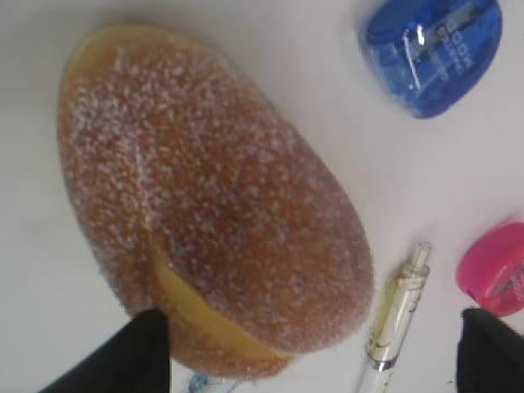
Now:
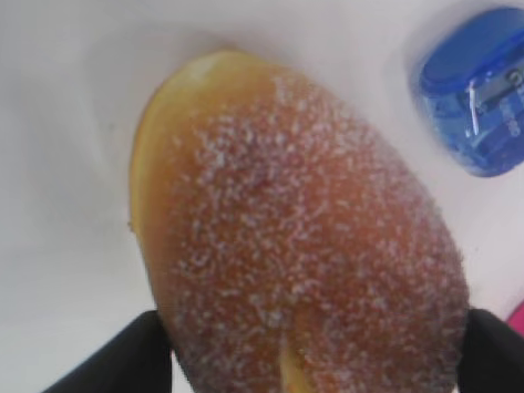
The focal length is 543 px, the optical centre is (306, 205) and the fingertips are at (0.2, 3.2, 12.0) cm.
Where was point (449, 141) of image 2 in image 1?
[393, 87]
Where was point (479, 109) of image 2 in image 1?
[416, 59]
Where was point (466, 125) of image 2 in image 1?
[404, 70]
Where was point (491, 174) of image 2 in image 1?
[428, 116]
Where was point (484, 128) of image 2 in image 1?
[421, 75]
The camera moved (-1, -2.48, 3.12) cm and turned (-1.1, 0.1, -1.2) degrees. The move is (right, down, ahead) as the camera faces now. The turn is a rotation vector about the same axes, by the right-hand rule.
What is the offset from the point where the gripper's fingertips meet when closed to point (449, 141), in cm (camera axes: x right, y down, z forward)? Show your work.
Match in image 1: (393, 87)
Lens distortion: small
Without the rotation = (393, 87) rotated by (1.1, -0.1, 1.2) degrees = (395, 78)
Disparity in y = 78 - 141 = -63 px
Pixels from centre = 78 - 205 = -127 px
Depth = (focal length · move down - pixels from centre · move ahead) / disparity = (543 · (-2.48) - (-127) · 3.12) / (-63) = (-1346.64 - (-396.24)) / (-63) = -950.4 / (-63) = 15.1 cm
Right of the camera = (x - centre x) · depth / focal length = (449 - 306) · 15.1 / 543 = 4.0 cm
Down from the camera = (y - centre y) · depth / focal length = (141 - 205) · 15.1 / 543 = -1.8 cm
From the fingertips = (right, down, depth) - fingertips = (4.0, -1.8, 15.1) - (0.2, 3.2, 12.0) = (3.8, -5.0, 3.1) cm
If I closed now, would that point be between the fingertips? no
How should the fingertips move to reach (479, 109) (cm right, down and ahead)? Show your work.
Match in image 1: (416, 59)
Lens distortion: small
Without the rotation = (416, 59) rotated by (1.1, -0.1, 1.2) degrees = (419, 50)
Disparity in x = 419 - 479 = -60 px
Pixels from centre = 419 - 306 = 113 px
Depth = (focal length · move right - pixels from centre · move ahead) / disparity = (543 · (-1) - 113 · 3.12) / (-60) = (-543 - 352.56) / (-60) = -895.56 / (-60) = 14.9 cm
Right of the camera = (x - centre x) · depth / focal length = (479 - 306) · 14.9 / 543 = 4.7 cm
Down from the camera = (y - centre y) · depth / focal length = (109 - 205) · 14.9 / 543 = -2.6 cm
From the fingertips = (right, down, depth) - fingertips = (4.7, -2.6, 14.9) - (0.2, 3.2, 12.0) = (4.5, -5.8, 2.9) cm
If I closed now, would that point be between the fingertips? no
